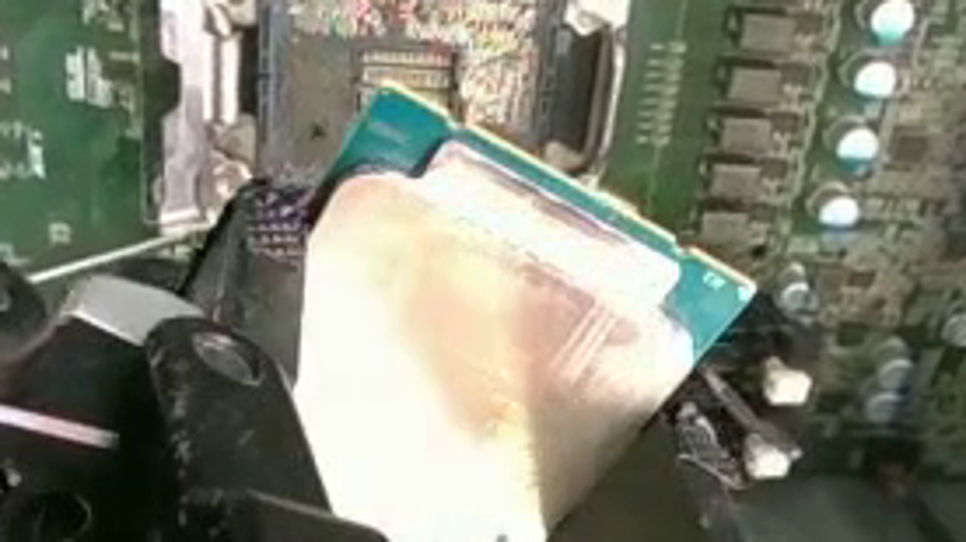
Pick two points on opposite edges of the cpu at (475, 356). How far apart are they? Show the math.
Real span: about 4.1 cm
Endpoints: (306, 252), (622, 447)
Apparent span = sqrt((622 - 306)^2 + (447 - 252)^2) = 371 px
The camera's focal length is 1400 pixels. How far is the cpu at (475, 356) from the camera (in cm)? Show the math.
Depth = focal length * real span / apparent span = 1400 * 4.1 / 371 = 15.5 cm
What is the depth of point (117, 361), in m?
0.116
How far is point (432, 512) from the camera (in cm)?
15.8
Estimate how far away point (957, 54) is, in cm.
27.5
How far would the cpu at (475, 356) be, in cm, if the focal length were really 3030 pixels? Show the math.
Depth = focal length * real span / apparent span = 3030 * 4.1 / 371 = 33.5 cm
